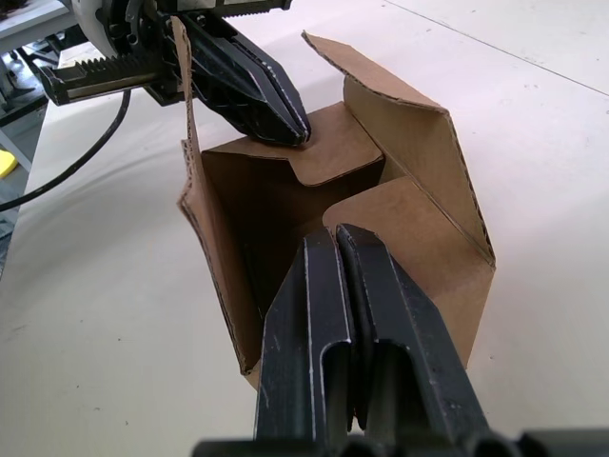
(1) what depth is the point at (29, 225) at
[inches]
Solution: 10.0 inches.
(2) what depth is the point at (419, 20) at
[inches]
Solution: 12.6 inches.
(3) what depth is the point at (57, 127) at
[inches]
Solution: 13.6 inches.
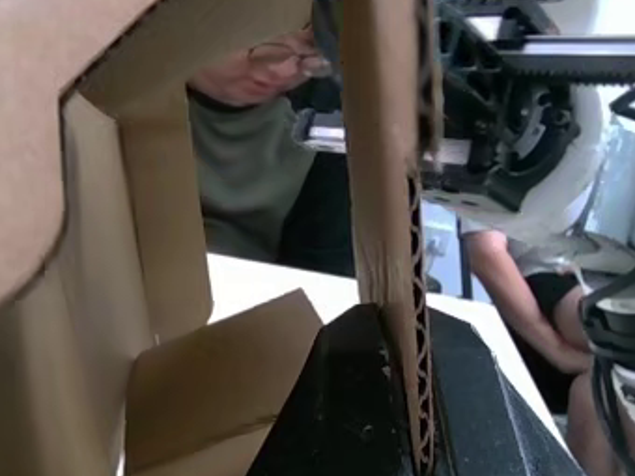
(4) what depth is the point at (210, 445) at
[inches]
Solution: 5.9 inches.
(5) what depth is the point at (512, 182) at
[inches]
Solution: 9.4 inches.
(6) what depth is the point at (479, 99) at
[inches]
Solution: 8.3 inches.
